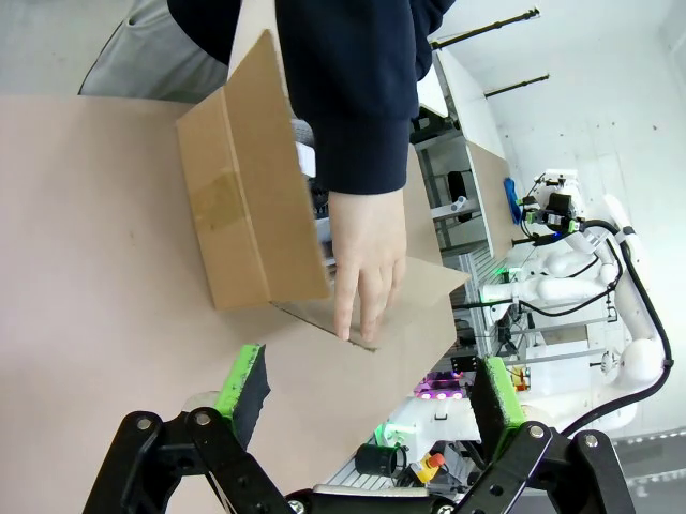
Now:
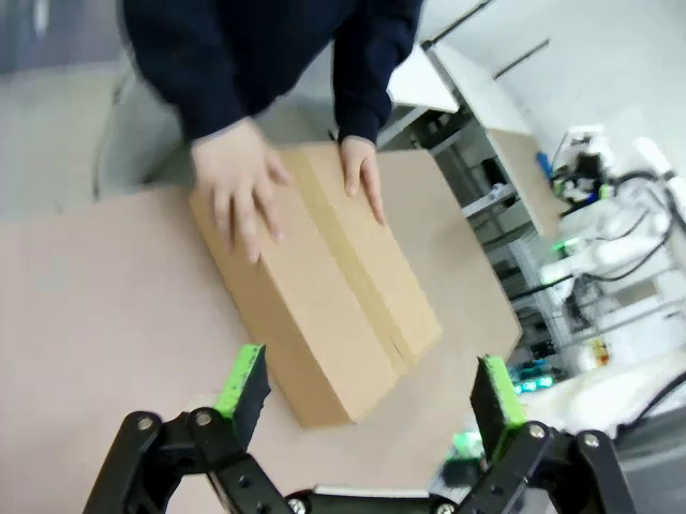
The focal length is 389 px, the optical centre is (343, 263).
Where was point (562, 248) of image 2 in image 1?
[505, 274]
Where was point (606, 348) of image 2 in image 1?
[526, 377]
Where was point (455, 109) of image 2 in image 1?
[445, 114]
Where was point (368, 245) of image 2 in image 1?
hidden
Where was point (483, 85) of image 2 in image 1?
[474, 99]
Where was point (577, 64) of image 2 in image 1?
[568, 107]
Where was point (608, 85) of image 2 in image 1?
[592, 135]
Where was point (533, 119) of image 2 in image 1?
[510, 145]
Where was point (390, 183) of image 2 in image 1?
hidden
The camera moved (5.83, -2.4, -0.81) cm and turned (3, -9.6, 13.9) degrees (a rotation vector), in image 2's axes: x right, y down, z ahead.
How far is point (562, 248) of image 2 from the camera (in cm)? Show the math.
Match in image 1: (505, 274)
Lens distortion: too large to triangulate
Depth: about 219.8 cm
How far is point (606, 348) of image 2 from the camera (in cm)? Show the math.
Match in image 1: (526, 377)
Lens distortion: too large to triangulate
Depth: about 170.6 cm
